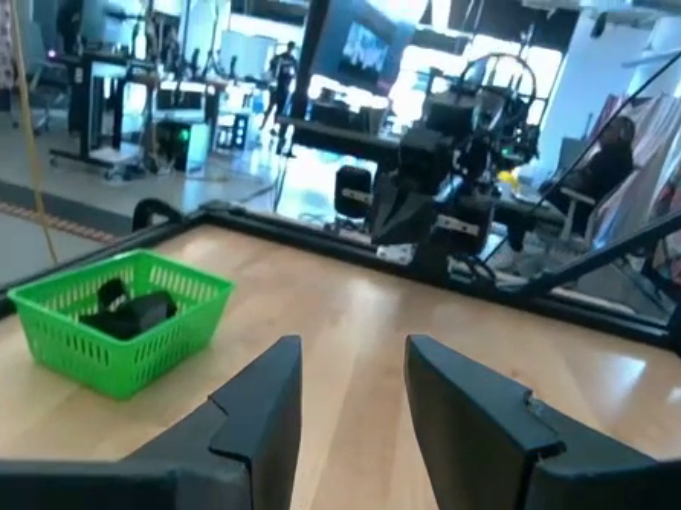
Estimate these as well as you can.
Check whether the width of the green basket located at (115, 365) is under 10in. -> yes
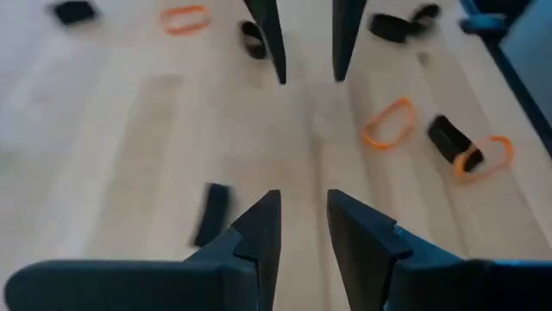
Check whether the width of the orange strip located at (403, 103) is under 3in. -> yes
